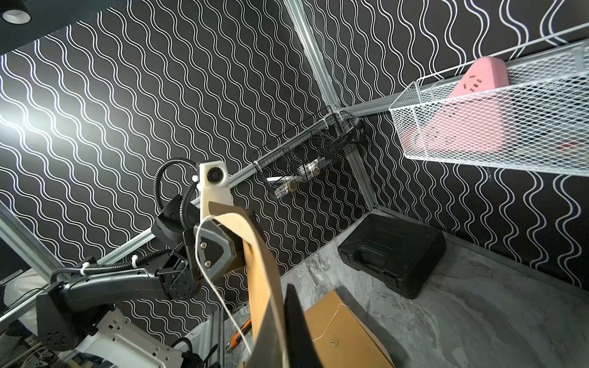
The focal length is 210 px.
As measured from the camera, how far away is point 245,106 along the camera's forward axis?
71.0 centimetres

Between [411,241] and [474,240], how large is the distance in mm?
165

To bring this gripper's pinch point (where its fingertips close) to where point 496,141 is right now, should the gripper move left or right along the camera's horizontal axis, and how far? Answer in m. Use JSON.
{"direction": "right", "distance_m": 0.282}

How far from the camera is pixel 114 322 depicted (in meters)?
0.415

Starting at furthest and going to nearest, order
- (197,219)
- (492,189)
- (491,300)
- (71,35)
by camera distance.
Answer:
(71,35)
(492,189)
(491,300)
(197,219)

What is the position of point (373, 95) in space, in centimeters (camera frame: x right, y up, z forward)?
(26.7, 23.9, 62.3)

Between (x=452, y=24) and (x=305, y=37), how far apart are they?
47.7cm

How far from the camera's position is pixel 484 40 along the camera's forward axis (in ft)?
1.144

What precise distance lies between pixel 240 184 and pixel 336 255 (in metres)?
0.418

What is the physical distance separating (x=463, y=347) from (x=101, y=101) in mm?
1008

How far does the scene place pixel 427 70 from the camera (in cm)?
45.3

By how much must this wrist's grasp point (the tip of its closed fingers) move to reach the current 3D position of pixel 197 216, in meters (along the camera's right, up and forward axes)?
(-0.147, -0.006, 0.248)

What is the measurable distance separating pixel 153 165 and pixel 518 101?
2.643ft

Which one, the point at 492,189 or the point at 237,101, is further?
the point at 237,101

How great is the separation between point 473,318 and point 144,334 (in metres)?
0.683

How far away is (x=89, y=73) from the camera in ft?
1.853

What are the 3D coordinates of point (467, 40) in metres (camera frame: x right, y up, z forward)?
(0.328, 0.235, 0.369)

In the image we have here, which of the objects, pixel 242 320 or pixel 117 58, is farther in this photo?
pixel 242 320

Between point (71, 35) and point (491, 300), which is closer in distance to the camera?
point (491, 300)

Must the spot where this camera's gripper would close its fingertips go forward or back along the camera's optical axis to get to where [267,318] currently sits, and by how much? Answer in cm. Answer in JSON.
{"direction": "back", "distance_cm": 2.2}

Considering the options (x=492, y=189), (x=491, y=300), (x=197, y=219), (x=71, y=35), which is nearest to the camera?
(x=197, y=219)

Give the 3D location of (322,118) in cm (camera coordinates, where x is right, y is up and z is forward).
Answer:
(14.4, 22.3, 80.3)

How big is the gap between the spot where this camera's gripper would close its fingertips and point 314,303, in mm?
608

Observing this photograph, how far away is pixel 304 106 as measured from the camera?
0.781m

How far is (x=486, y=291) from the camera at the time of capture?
436 mm

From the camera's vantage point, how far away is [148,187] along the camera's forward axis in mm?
647

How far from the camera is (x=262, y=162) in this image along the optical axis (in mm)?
730
